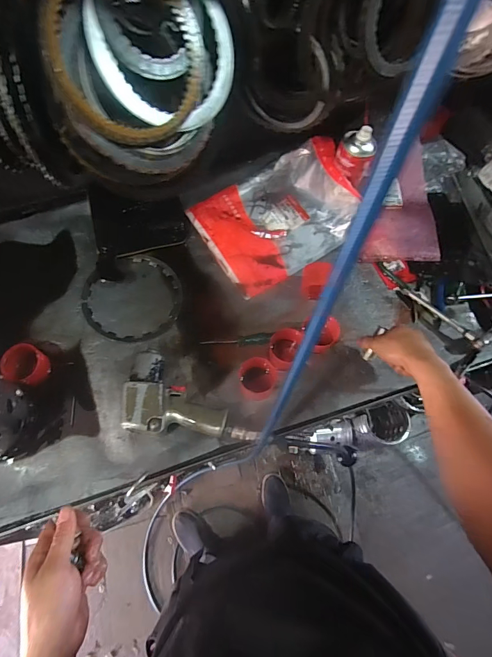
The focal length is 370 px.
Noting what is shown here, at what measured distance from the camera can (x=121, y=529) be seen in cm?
122.7

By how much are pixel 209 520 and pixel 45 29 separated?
1.340 meters

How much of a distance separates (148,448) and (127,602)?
0.953 meters

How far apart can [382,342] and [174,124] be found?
431 millimetres

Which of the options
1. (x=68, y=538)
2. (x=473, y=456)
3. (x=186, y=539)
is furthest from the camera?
(x=186, y=539)

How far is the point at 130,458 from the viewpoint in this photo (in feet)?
1.989

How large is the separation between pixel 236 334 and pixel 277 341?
8.1cm

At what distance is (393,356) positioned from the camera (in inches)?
22.26

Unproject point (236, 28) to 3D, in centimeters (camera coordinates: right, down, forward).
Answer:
(-1.5, -41.1, 49.9)

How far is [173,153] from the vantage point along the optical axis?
44.8cm

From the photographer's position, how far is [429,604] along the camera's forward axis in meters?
1.258

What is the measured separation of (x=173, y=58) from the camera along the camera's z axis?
1.347 ft

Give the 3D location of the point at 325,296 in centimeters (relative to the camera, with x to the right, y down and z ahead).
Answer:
(5.2, -2.1, 24.5)

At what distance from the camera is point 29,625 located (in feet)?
1.093

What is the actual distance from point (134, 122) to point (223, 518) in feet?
4.098

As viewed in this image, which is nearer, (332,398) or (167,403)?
(167,403)

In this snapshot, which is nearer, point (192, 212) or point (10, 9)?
point (10, 9)

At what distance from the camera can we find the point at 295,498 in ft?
4.369

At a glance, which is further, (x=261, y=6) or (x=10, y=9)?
(x=261, y=6)

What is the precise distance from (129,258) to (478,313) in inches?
27.64

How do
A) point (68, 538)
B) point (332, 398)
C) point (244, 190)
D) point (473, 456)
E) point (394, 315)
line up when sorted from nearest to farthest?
point (68, 538) → point (473, 456) → point (332, 398) → point (394, 315) → point (244, 190)

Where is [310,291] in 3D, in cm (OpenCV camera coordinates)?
(12.7, -7.4, 73.8)

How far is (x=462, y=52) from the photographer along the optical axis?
63.7 cm
